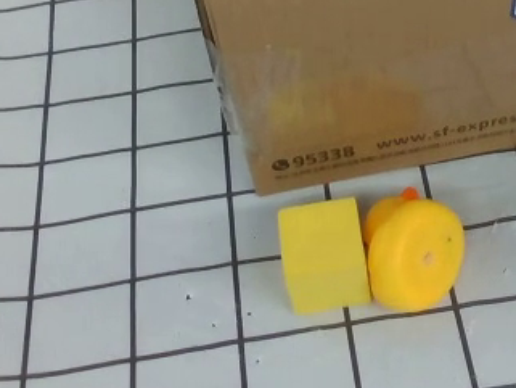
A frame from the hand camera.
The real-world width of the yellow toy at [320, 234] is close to 34 mm.
